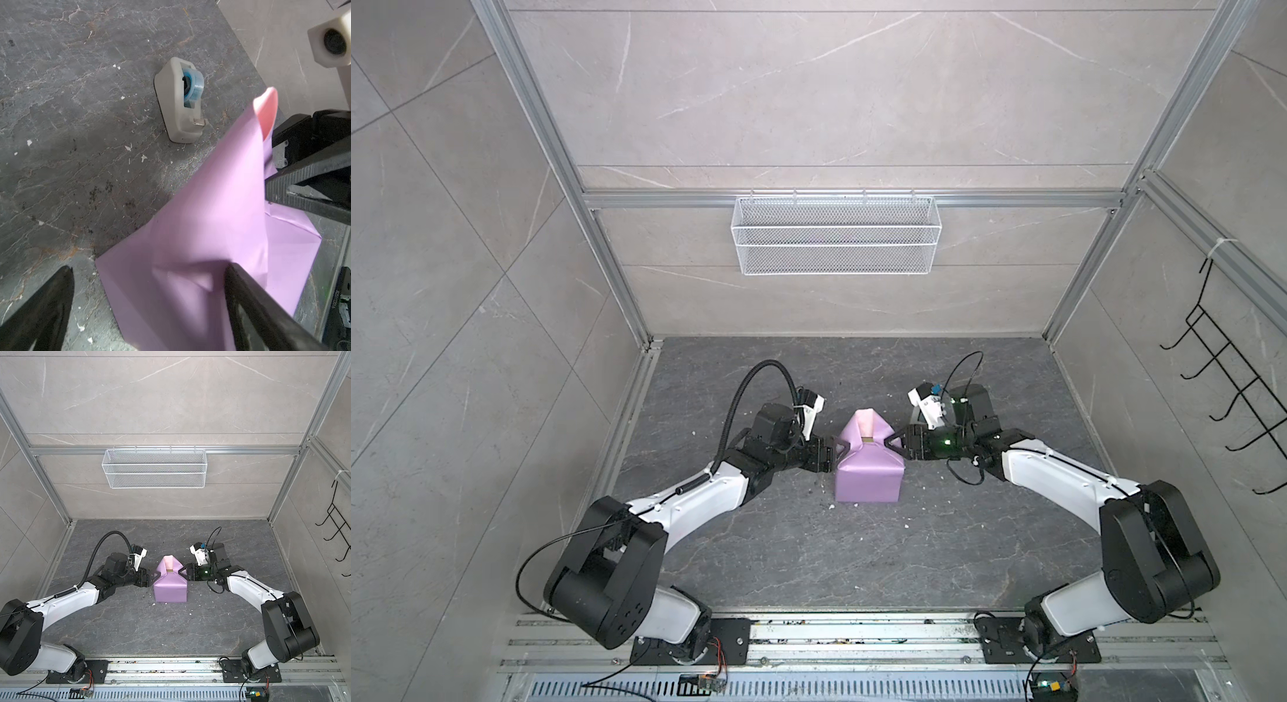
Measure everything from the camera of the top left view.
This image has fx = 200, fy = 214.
Q1. Which way and how far, horizontally and vertically, to line the fingers up with the grey-white tape dispenser located at (179, 100)? Measure in mm. No need to be exact. Reply in plain English.
A1. 48 mm right and 40 mm up in the gripper's own frame.

Q2. By how much should the gripper move forward to bring its tips level with the grey-white tape dispenser located at (179, 100)? Measure in mm. No need to be exact. Reply in plain English.
A2. About 238 mm, forward only.

